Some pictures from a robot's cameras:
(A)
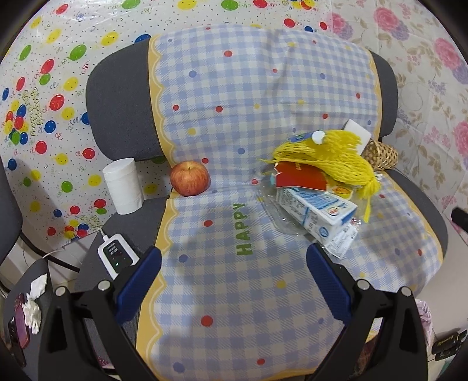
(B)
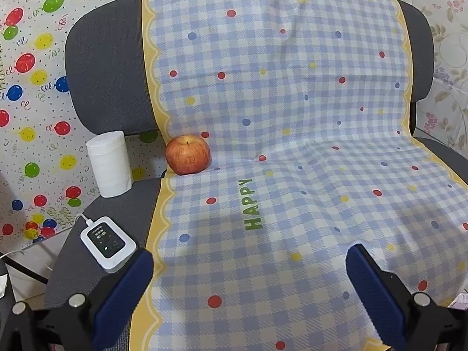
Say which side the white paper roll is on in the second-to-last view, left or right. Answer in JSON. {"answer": "left"}
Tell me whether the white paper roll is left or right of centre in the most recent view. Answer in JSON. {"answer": "left"}
